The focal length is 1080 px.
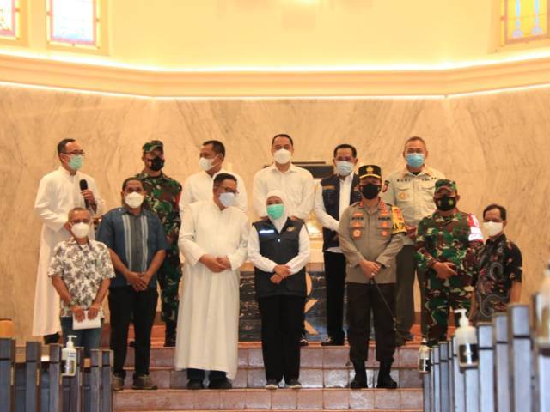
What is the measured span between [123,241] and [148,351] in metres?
1.01

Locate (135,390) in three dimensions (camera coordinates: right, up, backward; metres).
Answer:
(-1.20, -1.59, -9.30)

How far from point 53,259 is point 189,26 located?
5.64 meters

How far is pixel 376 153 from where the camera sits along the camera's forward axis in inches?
533

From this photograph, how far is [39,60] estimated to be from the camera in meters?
12.9

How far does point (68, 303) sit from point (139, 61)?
5.51m

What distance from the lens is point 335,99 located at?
13.8 m

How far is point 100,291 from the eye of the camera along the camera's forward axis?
9081mm

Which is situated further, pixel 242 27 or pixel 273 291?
pixel 242 27

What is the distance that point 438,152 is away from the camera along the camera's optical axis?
13.4 m

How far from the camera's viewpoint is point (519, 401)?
14.4 feet

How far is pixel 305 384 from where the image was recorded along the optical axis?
9.71m

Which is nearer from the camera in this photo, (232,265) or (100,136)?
(232,265)

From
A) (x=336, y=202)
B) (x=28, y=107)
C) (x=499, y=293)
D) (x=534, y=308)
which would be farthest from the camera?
(x=28, y=107)

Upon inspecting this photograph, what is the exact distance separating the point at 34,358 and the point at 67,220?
349 centimetres

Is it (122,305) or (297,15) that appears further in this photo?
(297,15)

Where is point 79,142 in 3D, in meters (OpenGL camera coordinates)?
(-2.35, 0.76, -12.99)

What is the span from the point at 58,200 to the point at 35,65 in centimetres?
313

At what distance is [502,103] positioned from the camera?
42.9 ft

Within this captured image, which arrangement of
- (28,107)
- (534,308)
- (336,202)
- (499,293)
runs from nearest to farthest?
(534,308) < (499,293) < (336,202) < (28,107)

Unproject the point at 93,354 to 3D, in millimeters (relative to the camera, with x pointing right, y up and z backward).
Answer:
(-1265, -1038, -7523)

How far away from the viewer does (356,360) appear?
9.17 meters

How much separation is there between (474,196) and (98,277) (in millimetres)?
5620
